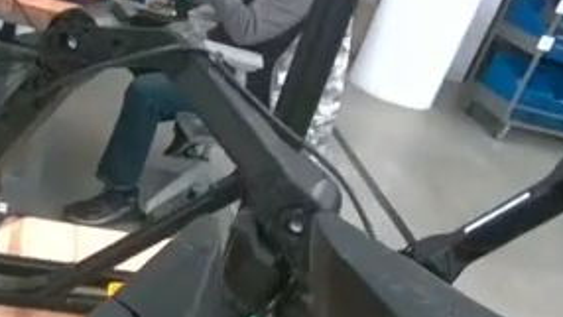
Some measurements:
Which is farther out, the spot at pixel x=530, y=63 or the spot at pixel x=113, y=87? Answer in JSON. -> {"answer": "spot at pixel x=530, y=63"}
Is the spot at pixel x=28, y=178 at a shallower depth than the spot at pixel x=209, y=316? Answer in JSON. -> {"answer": false}
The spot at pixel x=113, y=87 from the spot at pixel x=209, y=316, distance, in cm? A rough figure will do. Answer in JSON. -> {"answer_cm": 357}
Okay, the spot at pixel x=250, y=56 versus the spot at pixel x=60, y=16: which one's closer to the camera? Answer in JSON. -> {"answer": "spot at pixel x=60, y=16"}
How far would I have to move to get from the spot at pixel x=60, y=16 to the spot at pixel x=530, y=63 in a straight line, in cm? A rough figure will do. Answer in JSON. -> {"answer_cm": 518}
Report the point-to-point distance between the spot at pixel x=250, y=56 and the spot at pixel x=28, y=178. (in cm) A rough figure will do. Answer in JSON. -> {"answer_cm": 109}
